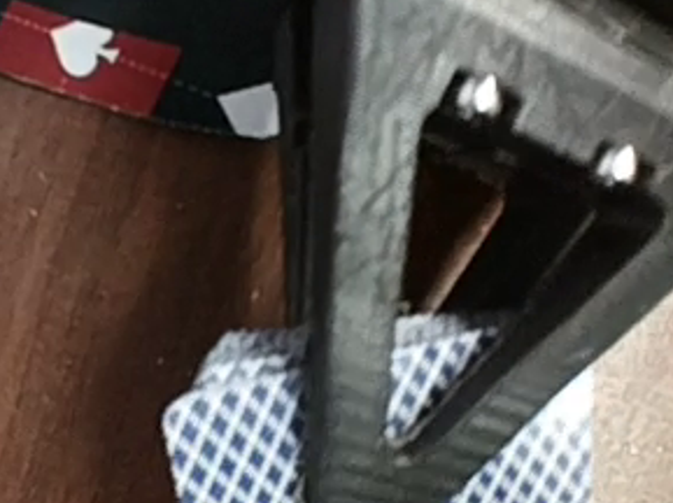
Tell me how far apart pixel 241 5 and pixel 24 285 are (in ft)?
0.253

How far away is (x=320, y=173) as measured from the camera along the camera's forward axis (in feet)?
0.316

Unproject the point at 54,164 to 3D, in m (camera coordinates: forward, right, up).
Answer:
(0.159, -0.060, 0.019)

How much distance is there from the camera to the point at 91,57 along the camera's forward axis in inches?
6.35

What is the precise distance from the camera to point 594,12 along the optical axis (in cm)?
9.0

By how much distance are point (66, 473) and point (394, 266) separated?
0.297ft

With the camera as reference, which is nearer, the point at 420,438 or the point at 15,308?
the point at 420,438

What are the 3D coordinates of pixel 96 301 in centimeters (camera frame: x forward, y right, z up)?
(15.5, -4.9, -1.0)

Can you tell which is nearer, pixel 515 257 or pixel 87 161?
pixel 515 257

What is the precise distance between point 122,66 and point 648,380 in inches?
5.33

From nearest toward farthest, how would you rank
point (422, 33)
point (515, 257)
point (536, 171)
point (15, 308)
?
point (422, 33)
point (536, 171)
point (515, 257)
point (15, 308)

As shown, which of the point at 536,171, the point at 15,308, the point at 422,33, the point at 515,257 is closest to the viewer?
the point at 422,33

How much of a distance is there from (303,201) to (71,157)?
0.070 m

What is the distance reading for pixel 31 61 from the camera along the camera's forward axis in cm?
15.9

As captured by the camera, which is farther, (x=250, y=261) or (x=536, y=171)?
(x=250, y=261)

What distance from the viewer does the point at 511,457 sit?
116 mm

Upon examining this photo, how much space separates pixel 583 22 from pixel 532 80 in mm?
10

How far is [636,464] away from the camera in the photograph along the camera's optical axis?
0.162 metres

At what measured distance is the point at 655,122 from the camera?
0.094 meters

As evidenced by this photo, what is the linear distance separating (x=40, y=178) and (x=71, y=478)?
2.50 inches

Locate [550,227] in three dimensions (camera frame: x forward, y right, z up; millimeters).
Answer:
(126, 35, 4)

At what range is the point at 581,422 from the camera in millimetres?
119

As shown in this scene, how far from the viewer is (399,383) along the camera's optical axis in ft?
0.363
